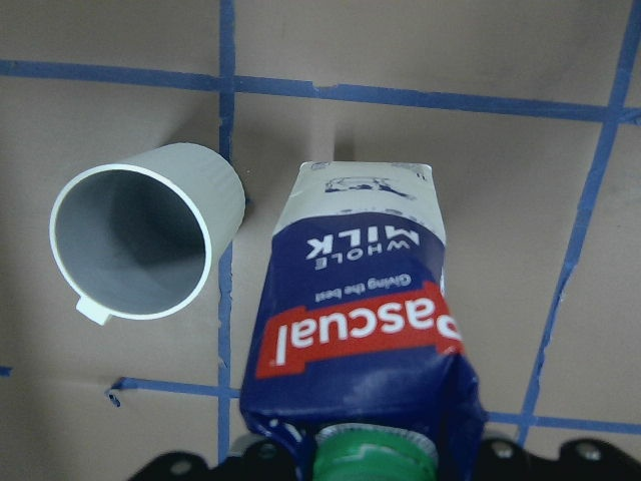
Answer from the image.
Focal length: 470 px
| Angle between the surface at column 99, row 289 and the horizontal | 82 degrees |
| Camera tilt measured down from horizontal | 70 degrees |
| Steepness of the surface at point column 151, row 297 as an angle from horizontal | 87 degrees |
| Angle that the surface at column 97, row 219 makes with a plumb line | 2 degrees |
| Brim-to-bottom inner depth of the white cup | 0.094 m |
